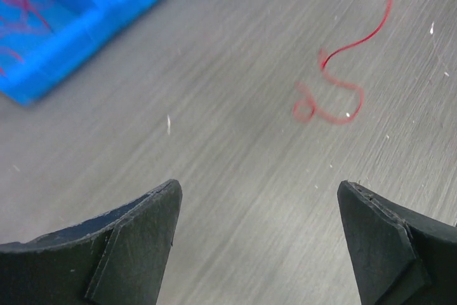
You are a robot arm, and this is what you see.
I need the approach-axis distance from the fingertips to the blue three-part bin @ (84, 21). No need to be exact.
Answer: 10 in
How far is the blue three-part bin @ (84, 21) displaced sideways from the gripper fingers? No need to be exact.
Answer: Left: 8 in
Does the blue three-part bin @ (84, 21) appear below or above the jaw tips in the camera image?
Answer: Above
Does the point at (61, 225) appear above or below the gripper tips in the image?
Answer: Below
